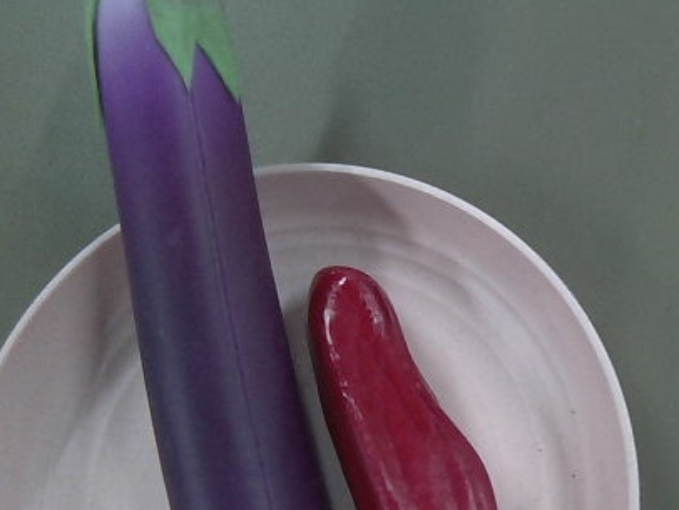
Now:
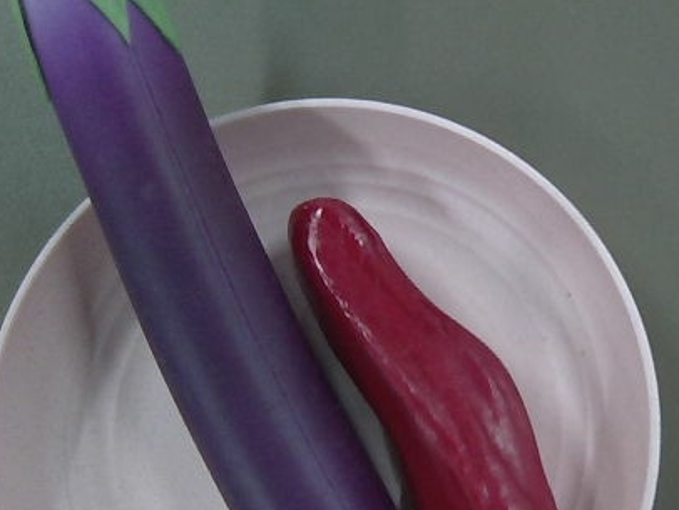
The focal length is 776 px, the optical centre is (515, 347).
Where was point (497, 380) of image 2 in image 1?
[477, 492]
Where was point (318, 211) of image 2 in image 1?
[341, 281]
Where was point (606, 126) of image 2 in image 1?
[650, 247]
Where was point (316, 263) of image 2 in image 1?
[327, 334]
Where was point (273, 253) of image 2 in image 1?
[291, 307]
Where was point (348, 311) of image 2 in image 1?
[346, 391]
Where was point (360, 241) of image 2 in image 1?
[375, 320]
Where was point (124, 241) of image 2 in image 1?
[140, 280]
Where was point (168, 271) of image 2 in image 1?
[174, 319]
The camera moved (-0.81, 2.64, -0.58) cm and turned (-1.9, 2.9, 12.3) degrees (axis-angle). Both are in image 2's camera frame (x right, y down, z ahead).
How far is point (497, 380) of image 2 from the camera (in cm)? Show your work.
Same point in image 1: (477, 492)
Lens distortion: small
Without the rotation = (477, 492) rotated by (1.9, -2.9, -12.3) degrees = (467, 475)
Parallax in y = 475 - 380 = 95 px
Pixels from centre = 475 - 347 = 128 px
Depth = (focal length * move down - pixels from centre * move ahead) / parallax = (776 * 2.64 - 128 * (-0.58)) / 95 = (2048.64 - (-74.24)) / 95 = 2122.88 / 95 = 22.3 cm
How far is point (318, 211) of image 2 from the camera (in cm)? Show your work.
Same point in image 1: (341, 281)
Lens distortion: small
Without the rotation = (341, 281) rotated by (1.9, -2.9, -12.3) degrees = (286, 298)
Parallax in y = 298 - 211 = 87 px
Pixels from centre = 298 - 347 = -49 px
Depth = (focal length * move down - pixels from centre * move ahead) / parallax = (776 * 2.64 - (-49) * (-0.58)) / 87 = (2048.64 - 28.42) / 87 = 2020.22 / 87 = 23.2 cm
